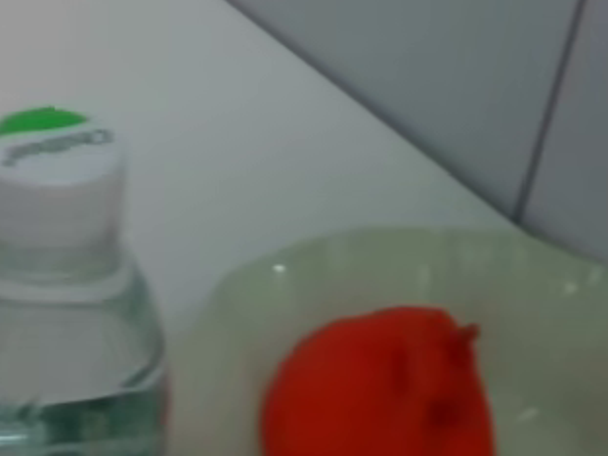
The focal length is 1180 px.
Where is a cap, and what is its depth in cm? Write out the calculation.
Position in the image: (45, 175)
Edge pixels: (45, 108), (45, 247)
Size in the image = 247 − 108 = 139 px
Actual size ≈ 3.1 cm
Depth = focal length × actual size ÷ size in the image = 1180 × 3.1 ÷ 139 = 26.3 cm
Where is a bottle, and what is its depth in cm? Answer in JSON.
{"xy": [42, 392], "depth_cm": 26.7}
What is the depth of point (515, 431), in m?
0.455
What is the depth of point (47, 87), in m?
0.594
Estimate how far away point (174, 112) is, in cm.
59.8
